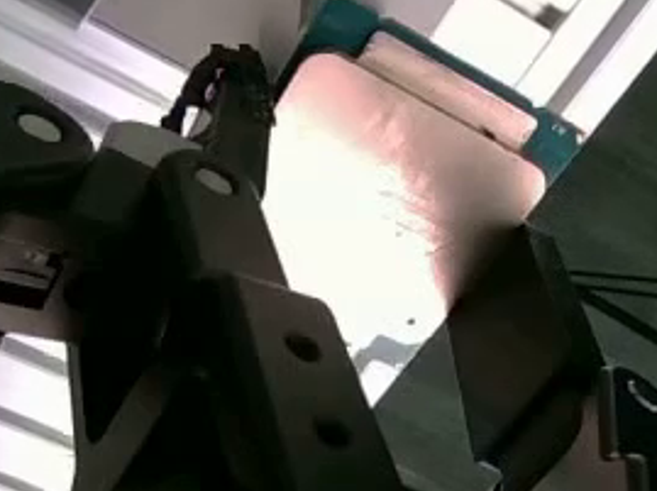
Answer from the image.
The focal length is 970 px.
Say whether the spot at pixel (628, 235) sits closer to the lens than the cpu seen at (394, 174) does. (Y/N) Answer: N
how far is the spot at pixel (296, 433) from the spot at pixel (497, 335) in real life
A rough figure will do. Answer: ~7 centimeters
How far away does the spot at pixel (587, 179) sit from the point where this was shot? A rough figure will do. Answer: ~132 centimeters
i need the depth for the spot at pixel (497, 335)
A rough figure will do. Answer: ~15 centimeters
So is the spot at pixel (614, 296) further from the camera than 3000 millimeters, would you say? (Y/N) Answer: N
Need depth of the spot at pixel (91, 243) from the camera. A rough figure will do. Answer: ~11 centimeters
